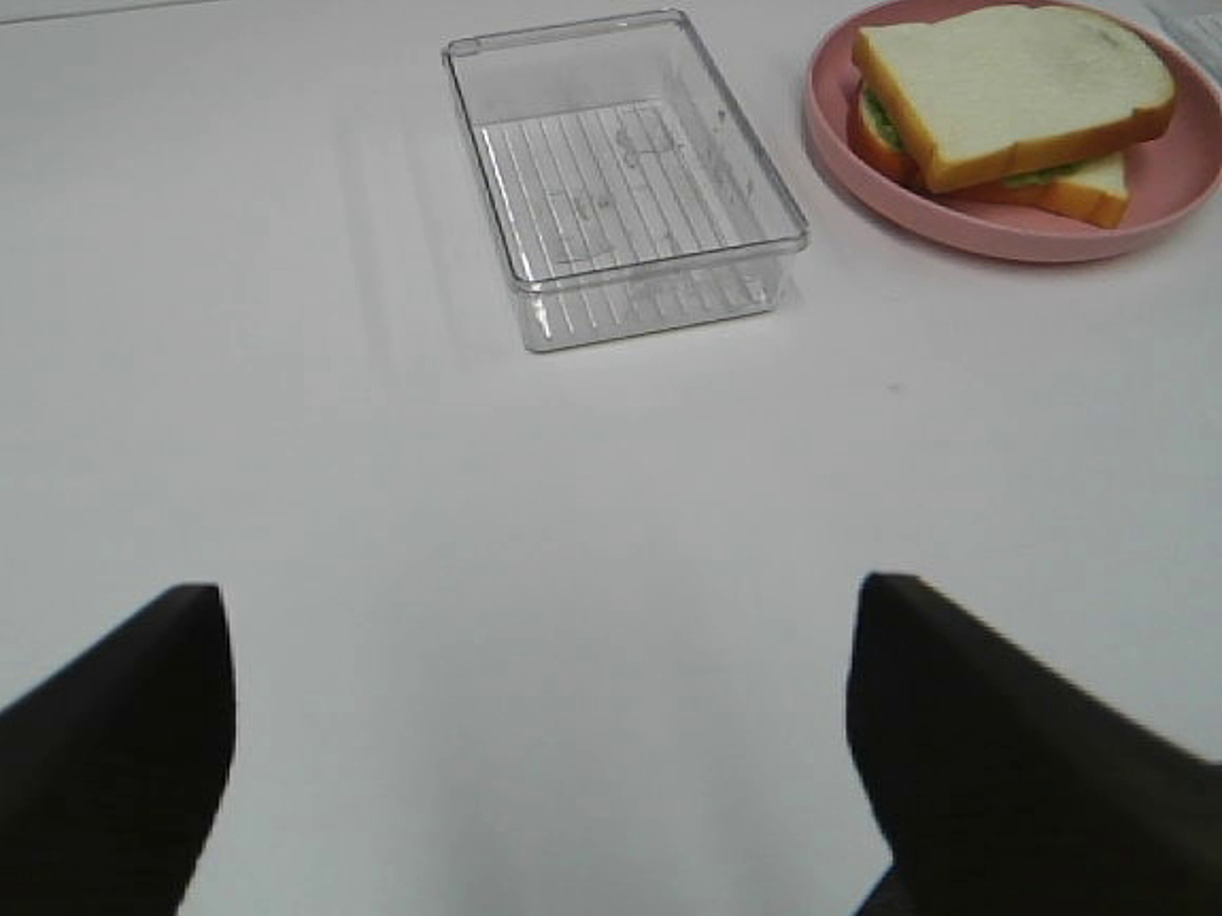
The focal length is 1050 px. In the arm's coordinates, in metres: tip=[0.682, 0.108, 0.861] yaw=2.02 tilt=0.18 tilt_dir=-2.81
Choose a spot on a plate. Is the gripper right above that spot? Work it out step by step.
Plate: pixel (1172, 168)
Where the gripper would land: (507, 323)
Error right in the image ≈ 0.286 m
Error up in the image ≈ 0.065 m
Image right, in the arm's axes = (cos(yaw), sin(yaw)) = (cos(2.02), sin(2.02)) = (-0.434, 0.901)
Image up, in the arm's axes = (-sin(yaw), cos(yaw)) = (-0.901, -0.434)
Move = error right · image right + error up · image up = 0.286 · (-0.434, 0.901) + 0.065 · (-0.901, -0.434) = (-0.183, 0.229) m
New position = tip + move = (0.682, 0.108) + (-0.183, 0.229) = (0.499, 0.337) m
Distance to move = √((-0.183)² + 0.229²) = 0.293 m
Lined up (within 0.02 m)? 0.293 ≥ 0.02, so no
